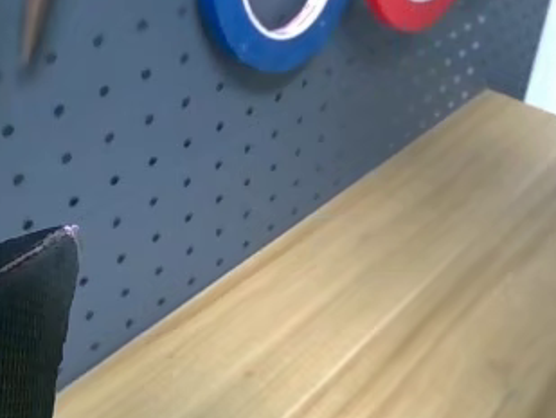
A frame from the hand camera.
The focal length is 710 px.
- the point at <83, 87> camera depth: 300 mm
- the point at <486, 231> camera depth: 516 mm
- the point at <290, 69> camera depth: 418 mm
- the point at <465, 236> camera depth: 509 mm
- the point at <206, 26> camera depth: 339 mm
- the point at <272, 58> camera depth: 369 mm
